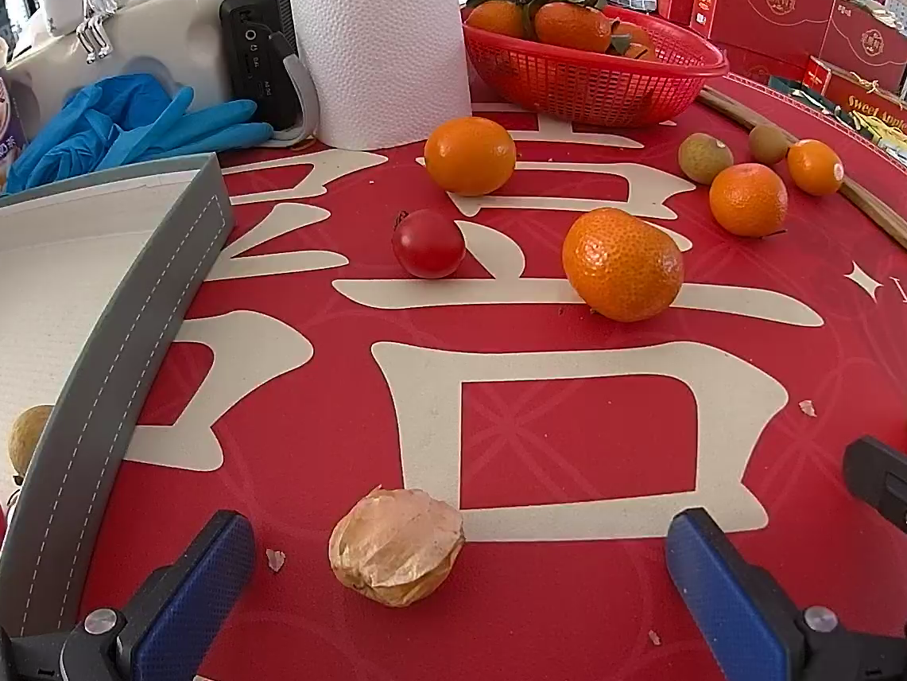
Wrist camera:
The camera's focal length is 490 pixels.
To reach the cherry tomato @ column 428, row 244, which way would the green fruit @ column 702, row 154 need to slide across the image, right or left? left
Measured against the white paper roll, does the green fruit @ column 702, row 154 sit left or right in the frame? right
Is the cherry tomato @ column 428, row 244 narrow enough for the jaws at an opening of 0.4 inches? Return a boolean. False
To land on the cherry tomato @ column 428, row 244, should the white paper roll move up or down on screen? down
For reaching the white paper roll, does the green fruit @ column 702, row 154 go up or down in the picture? up
